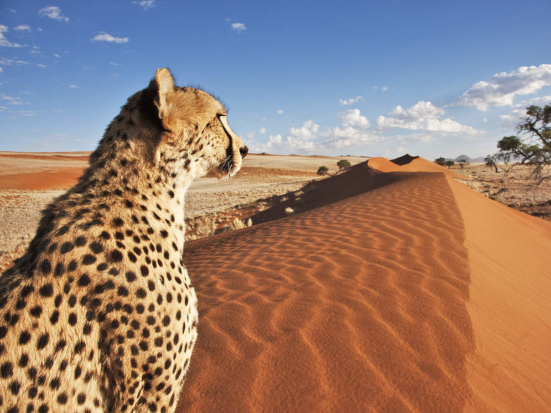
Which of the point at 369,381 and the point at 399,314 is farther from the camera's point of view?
the point at 399,314

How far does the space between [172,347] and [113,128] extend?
4.44ft

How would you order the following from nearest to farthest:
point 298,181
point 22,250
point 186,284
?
1. point 186,284
2. point 22,250
3. point 298,181

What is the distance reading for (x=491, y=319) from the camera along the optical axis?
3436 mm

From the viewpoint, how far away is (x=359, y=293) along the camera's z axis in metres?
3.75

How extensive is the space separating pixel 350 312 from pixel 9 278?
2855mm

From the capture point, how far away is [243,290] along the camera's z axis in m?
4.02

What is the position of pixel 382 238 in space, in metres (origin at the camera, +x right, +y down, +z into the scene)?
(1.85, 0.55, 5.56)

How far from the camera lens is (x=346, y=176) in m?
19.5

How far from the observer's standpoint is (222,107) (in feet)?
7.99

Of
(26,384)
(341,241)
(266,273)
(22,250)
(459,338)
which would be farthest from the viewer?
(22,250)

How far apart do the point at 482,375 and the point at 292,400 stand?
5.25 feet

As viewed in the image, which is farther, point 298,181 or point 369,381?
point 298,181

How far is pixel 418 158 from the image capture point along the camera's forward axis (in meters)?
26.8

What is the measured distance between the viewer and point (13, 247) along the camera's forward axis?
11.2 meters

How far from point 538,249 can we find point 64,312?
8821mm

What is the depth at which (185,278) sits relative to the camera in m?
2.03

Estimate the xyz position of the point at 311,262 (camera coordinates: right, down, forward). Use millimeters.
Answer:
(530, 824, 4719)

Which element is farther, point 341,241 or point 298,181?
point 298,181

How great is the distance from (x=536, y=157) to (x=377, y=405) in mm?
27614

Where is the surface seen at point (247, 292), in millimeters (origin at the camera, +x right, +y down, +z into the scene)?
(-336, 1054, 3932)

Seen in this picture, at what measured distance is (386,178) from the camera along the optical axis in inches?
600

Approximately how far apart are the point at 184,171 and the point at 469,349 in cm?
289
